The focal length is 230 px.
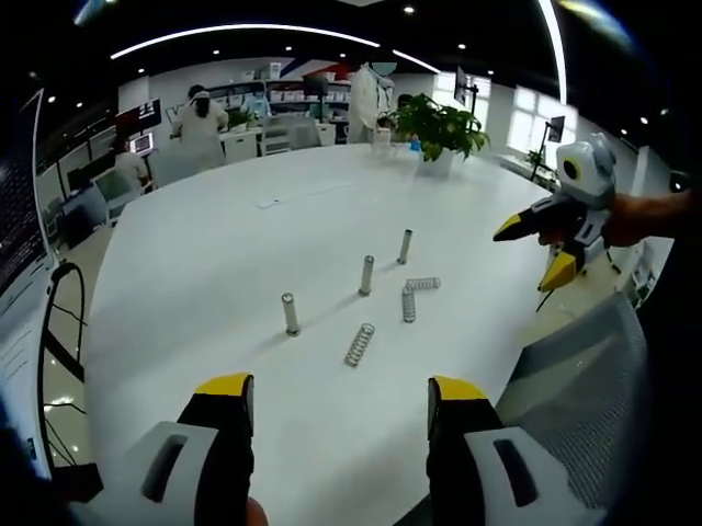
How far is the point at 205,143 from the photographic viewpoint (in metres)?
1.002

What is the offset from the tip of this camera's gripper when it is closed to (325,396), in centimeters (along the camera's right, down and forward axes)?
(-2.3, 6.1, 8.9)

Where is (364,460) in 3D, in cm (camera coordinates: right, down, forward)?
(1.7, 16.5, 15.5)

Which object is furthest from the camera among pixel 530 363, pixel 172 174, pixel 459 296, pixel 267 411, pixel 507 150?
pixel 507 150

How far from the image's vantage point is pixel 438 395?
8.3cm

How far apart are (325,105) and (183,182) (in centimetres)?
398.9

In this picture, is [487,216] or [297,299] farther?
[487,216]

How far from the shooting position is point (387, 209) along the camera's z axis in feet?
1.738

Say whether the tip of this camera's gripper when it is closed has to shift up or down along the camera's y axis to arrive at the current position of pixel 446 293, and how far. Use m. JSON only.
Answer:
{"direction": "up", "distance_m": 0.029}

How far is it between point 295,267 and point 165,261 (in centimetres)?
27.2

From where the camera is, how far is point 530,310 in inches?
11.58

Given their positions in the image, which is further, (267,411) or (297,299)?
(297,299)

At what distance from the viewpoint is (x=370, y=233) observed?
0.436 meters

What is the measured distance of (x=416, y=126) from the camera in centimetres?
71.0

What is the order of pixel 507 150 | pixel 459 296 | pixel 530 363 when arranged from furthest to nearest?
pixel 507 150
pixel 459 296
pixel 530 363

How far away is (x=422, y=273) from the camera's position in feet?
1.164

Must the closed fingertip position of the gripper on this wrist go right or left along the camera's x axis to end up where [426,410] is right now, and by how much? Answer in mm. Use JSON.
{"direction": "right", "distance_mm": 77}

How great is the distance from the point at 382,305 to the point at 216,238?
34.4cm

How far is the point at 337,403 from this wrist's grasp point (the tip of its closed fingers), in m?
0.108

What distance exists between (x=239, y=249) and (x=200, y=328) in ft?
0.572

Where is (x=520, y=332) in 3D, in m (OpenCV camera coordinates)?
(0.258, 0.087, 0.262)

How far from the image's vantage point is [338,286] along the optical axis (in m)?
0.323

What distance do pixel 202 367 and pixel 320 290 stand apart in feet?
0.607

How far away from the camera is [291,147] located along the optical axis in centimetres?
231.3

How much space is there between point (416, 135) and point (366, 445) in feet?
3.051

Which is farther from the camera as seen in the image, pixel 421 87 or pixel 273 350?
pixel 421 87

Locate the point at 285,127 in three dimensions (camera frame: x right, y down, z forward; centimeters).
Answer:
(-73.4, -180.1, 238.8)
